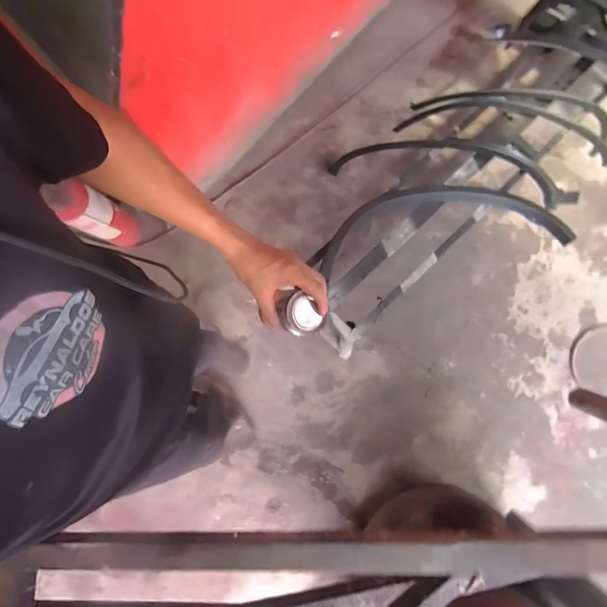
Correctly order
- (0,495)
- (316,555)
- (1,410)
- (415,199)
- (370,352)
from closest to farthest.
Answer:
(1,410) → (0,495) → (316,555) → (415,199) → (370,352)

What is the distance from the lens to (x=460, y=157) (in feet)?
4.724

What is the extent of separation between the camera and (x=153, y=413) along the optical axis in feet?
1.530

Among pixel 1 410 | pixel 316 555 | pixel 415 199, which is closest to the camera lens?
pixel 1 410

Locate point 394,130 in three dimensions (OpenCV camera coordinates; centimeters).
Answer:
(35.6, -67.4, 139.2)

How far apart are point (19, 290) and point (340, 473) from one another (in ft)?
4.270

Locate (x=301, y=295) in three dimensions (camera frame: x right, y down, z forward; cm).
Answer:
(-0.2, -1.1, 51.1)

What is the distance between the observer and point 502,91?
3.694ft

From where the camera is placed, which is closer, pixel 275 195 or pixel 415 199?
pixel 415 199

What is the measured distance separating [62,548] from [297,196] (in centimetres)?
128.7

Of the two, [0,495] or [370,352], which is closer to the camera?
[0,495]

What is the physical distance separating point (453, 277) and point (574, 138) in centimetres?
73.7

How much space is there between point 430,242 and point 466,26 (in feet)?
2.999

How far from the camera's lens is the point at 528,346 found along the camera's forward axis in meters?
1.390

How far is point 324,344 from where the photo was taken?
1.314m

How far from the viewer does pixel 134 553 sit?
349 mm

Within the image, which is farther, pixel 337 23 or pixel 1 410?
pixel 337 23

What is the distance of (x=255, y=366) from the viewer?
1331 mm

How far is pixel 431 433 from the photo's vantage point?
1.388m

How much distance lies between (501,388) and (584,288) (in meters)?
0.529

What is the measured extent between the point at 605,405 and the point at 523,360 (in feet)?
2.611

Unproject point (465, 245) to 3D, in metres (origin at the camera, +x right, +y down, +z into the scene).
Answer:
(0.628, -0.226, 1.379)

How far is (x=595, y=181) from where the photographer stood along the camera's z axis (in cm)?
145.1
